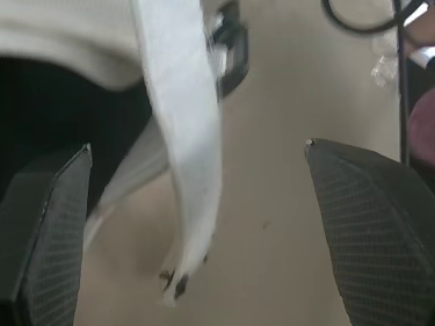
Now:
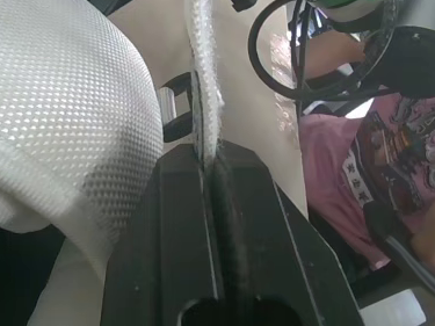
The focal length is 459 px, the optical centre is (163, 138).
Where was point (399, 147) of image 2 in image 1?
out of view
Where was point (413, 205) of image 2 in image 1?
out of view
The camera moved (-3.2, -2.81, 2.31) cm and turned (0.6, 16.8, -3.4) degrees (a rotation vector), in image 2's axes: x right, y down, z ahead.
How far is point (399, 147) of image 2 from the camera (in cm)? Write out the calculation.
Same point in image 1: out of view, so can't triangulate
Depth ≈ 83.7 cm
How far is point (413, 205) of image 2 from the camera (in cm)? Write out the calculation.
Same point in image 1: out of view, so can't triangulate
Depth ≈ 78.5 cm
